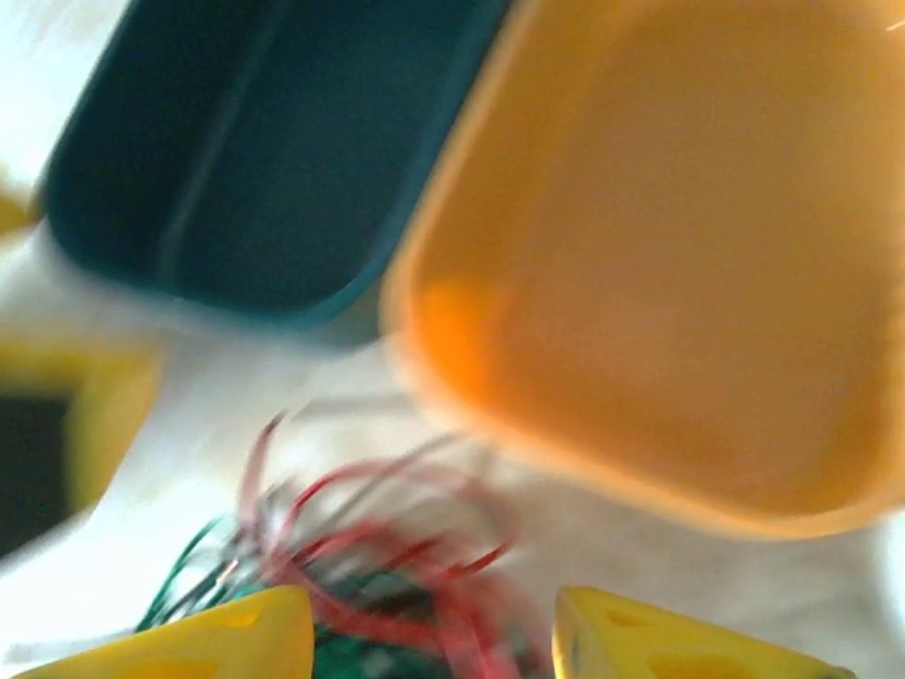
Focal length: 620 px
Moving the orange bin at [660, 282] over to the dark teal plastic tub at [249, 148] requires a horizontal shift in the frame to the left.
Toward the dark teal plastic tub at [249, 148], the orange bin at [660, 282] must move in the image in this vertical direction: up.
